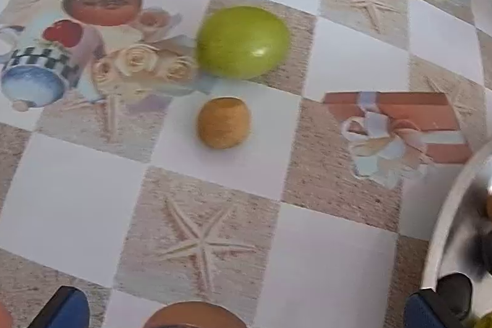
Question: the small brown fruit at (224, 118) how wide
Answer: ~2.5 cm

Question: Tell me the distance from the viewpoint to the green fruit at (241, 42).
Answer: ~17.3 cm

